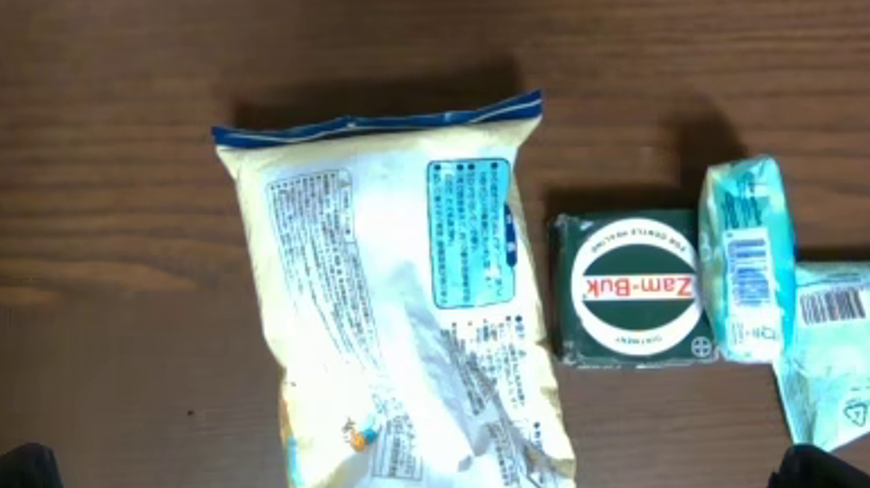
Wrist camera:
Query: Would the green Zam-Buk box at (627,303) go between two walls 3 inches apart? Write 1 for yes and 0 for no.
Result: 1
